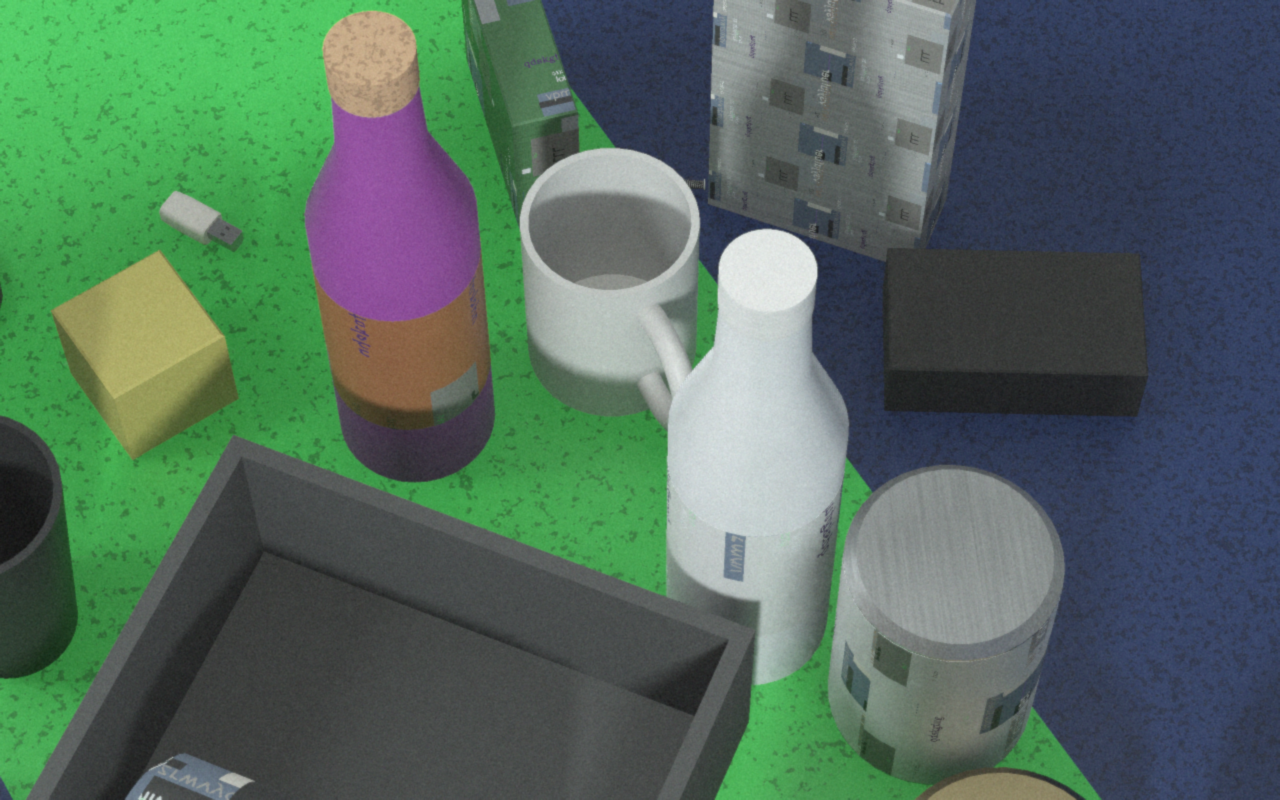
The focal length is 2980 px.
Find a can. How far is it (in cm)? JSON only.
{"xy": [942, 621], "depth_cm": 98.3}
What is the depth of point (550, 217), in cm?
112.8
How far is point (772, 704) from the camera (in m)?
1.09
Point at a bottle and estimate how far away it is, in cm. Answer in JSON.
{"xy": [759, 460], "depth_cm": 96.3}
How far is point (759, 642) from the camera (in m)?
1.06
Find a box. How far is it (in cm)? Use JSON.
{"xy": [1013, 332], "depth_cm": 113.4}
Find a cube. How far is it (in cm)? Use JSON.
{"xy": [146, 354], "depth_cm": 111.1}
